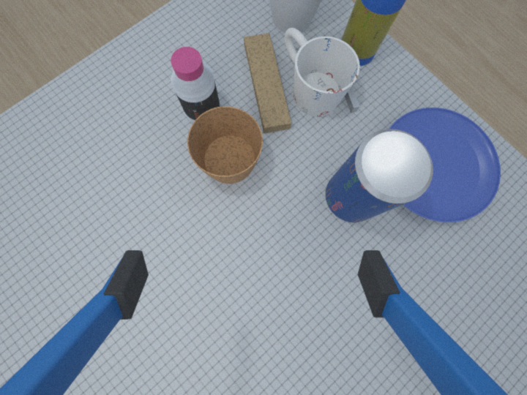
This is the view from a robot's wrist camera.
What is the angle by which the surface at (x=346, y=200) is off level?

90°

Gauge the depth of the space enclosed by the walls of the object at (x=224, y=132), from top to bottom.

5.5 cm

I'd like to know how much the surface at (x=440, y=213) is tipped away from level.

21°

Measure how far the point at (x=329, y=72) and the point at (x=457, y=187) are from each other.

21.6 cm

